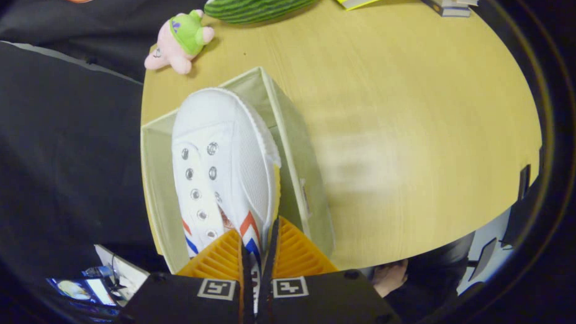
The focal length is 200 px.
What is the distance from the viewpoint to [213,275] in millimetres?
81

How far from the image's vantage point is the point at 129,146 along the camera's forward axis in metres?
0.70

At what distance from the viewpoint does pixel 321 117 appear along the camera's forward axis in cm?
32.7

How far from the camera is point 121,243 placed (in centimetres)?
64.1

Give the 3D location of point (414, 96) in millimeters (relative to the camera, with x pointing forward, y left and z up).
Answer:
(280, -229, 120)

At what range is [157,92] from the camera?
0.45 metres

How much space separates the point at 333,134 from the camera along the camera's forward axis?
321 mm

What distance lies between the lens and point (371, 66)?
301mm

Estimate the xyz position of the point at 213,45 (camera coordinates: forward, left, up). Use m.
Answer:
(0.404, 0.181, 0.343)

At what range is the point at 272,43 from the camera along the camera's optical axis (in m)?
0.36

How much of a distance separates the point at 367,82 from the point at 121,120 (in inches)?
36.97

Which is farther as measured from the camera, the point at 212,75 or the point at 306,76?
the point at 212,75

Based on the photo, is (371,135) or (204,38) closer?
(371,135)

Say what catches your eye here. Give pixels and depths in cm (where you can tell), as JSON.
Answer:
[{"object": "white canvas shoe", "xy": [221, 166]}, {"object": "wooden table", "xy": [409, 121], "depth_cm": 28.4}, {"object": "open pale-green fabric storage box", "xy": [298, 166]}]

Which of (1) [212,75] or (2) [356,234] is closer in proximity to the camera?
(2) [356,234]

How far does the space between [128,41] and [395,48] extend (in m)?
0.87

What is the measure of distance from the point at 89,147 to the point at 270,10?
0.86 meters

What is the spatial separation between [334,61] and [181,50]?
0.37 meters
